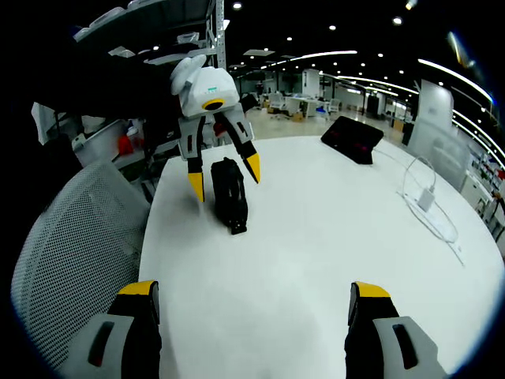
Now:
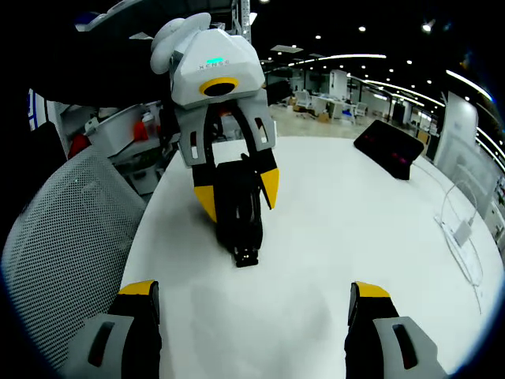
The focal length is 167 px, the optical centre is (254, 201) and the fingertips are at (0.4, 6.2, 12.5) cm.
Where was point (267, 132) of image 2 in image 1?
[246, 130]
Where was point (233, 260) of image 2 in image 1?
[228, 230]
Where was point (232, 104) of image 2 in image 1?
[220, 115]
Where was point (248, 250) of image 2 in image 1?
[238, 221]
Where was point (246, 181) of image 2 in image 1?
[233, 172]
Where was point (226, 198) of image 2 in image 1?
[220, 180]
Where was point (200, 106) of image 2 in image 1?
[198, 117]
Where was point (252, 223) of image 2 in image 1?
[240, 201]
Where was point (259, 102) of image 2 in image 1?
[238, 111]
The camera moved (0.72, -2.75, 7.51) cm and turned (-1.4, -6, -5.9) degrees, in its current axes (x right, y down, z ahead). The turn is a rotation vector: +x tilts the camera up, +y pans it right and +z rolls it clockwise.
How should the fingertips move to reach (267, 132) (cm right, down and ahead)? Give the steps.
Match in image 1: (246, 130)
Lens distortion: small
Corrected for the turn = (246, 130) rotated by (1.4, 6, 5.9) degrees = (271, 125)
Shift in y = 125 - 132 = -7 px, too small to triangulate
Estimated depth ~ 15.8 cm
Right of the camera ~ 1.4 cm
Down from the camera ~ -6.9 cm
Offset = (right, down, depth) - fingertips = (1.4, -6.9, 15.8) - (0.4, 6.2, 12.5) = (1.0, -13.1, 3.3) cm
Is that point where the fingertips would close? no
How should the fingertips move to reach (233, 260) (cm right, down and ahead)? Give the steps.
Match in image 1: (228, 230)
Lens distortion: too large to triangulate
Estimated depth ~ 18.0 cm
Right of the camera ~ -2.4 cm
Down from the camera ~ 6.8 cm
Offset = (right, down, depth) - fingertips = (-2.4, 6.8, 18.0) - (0.4, 6.2, 12.5) = (-2.8, 0.6, 5.5) cm
Is that point where the fingertips would close? no
